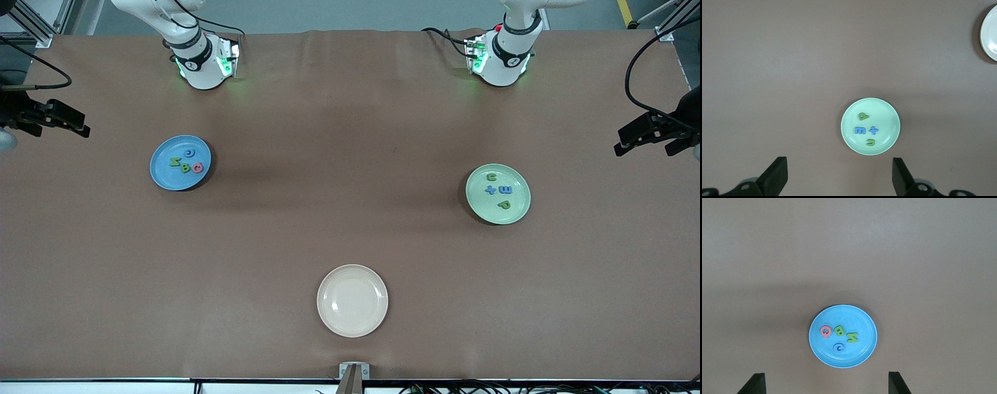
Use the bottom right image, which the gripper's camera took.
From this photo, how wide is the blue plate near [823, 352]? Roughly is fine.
20 cm
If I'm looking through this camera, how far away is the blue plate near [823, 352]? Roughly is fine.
63 cm
